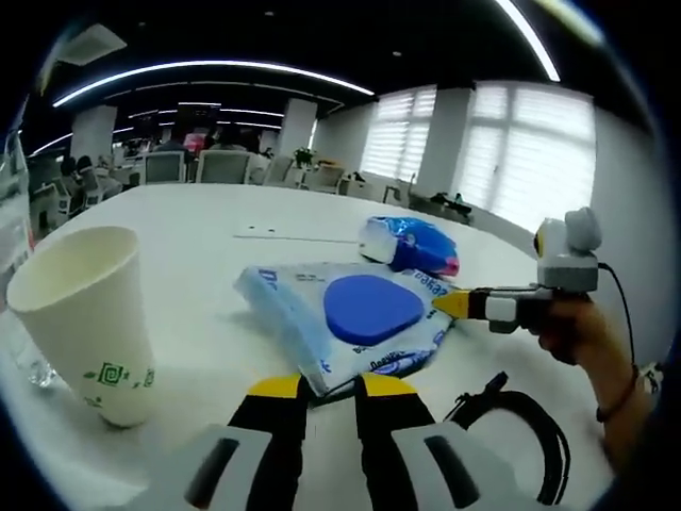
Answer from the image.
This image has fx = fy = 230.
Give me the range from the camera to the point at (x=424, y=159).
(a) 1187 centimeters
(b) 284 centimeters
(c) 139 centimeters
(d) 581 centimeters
(b)
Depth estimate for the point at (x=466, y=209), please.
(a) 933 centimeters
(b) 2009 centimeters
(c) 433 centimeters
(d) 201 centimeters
(d)
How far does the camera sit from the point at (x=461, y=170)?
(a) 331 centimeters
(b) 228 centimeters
(b)
